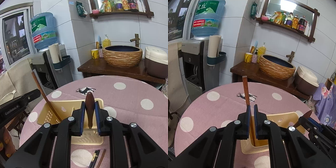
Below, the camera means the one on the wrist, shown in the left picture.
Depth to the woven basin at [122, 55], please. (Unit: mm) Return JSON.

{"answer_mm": 497}

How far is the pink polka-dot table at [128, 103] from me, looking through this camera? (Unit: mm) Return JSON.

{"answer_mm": 306}

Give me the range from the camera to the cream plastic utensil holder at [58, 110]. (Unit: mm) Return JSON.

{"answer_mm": 199}

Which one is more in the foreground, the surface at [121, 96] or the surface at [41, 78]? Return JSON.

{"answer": "surface at [121, 96]"}

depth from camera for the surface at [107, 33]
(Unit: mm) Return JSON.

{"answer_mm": 803}

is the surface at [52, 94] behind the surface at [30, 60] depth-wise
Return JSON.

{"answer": false}

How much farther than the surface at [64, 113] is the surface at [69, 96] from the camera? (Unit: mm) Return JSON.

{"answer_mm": 229}

